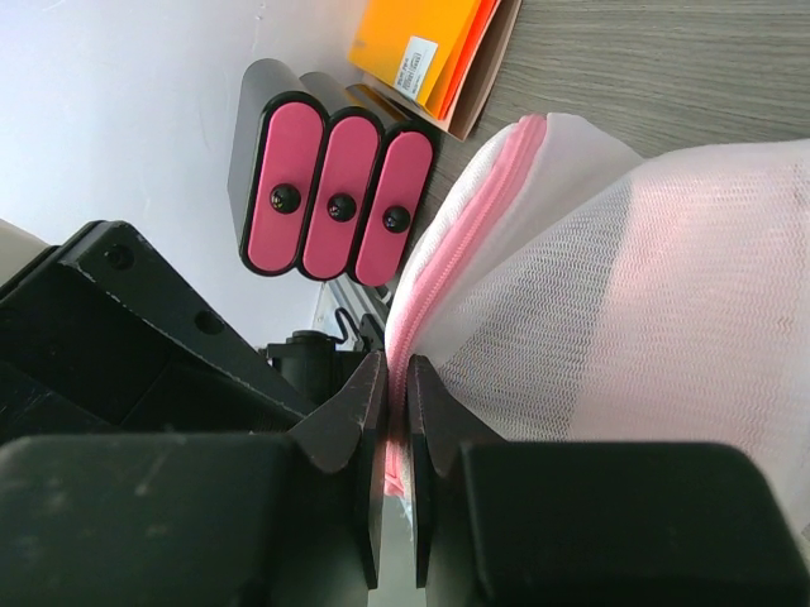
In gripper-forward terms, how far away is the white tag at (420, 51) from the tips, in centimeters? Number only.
40.5
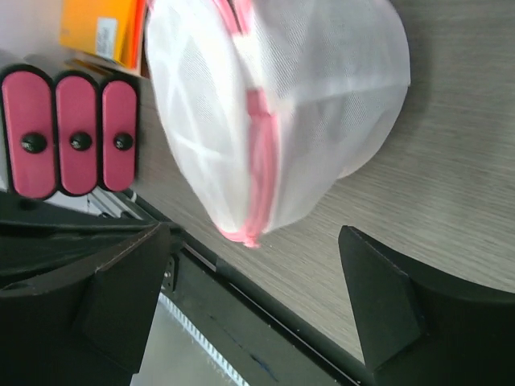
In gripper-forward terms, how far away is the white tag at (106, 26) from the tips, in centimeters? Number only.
38.5
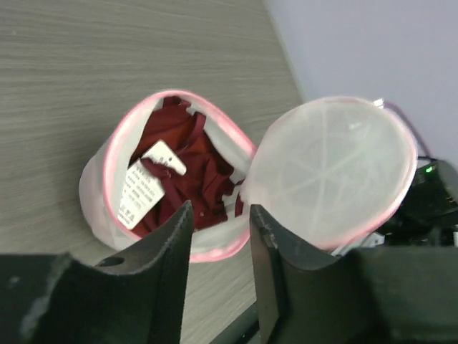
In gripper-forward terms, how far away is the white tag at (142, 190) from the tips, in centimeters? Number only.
8.9
